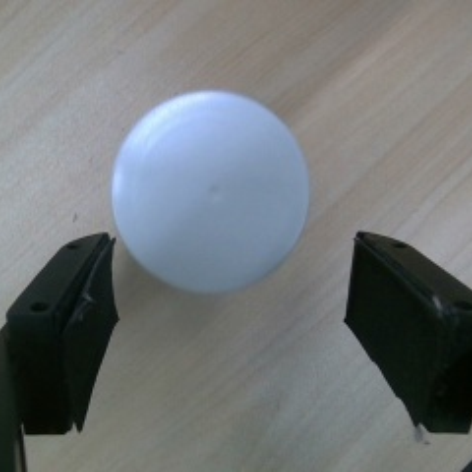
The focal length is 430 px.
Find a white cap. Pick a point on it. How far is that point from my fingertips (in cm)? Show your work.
Where the fingertips would meet: at (227, 264), depth ≈ 11.4 cm
White cap: at (209, 176), depth ≈ 8.3 cm
Forward = object depth - fingertip depth = 8.3 - 11.4 = -3.1 cm
Right of the fingertips ≈ -0.6 cm
Down from the fingertips ≈ -1.9 cm
Straight-line distance = √(forward² + right² + down²) = √((-3.1)² + (-0.6)² + (-1.9)²) = 3.7 cm
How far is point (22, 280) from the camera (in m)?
0.13
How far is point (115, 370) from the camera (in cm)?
14.0
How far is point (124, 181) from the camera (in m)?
0.08
